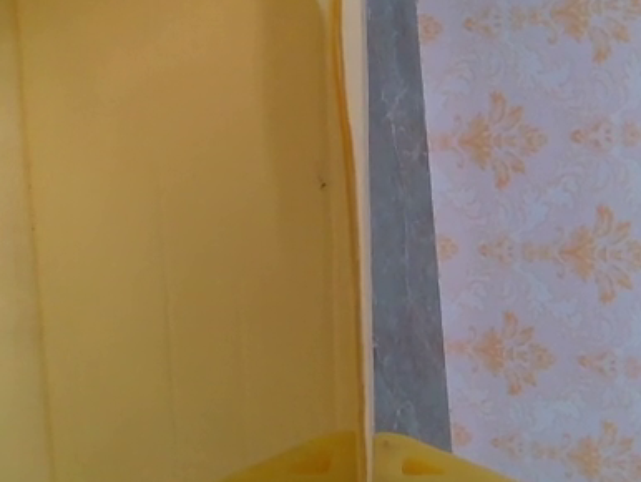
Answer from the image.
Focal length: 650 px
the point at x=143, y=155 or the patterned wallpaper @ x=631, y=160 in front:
point at x=143, y=155
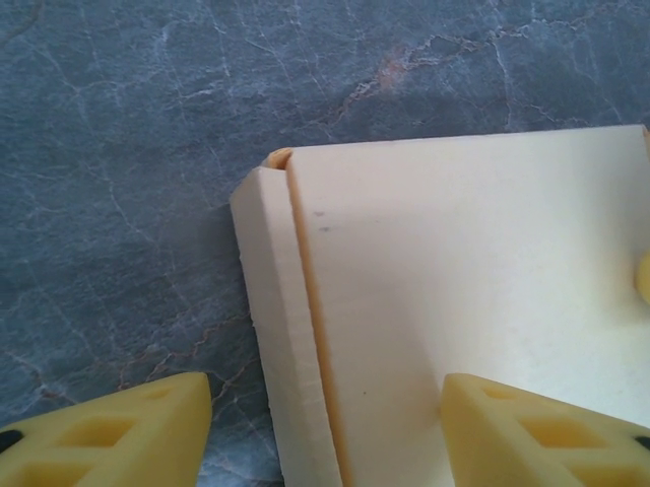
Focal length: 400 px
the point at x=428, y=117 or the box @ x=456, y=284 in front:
box @ x=456, y=284
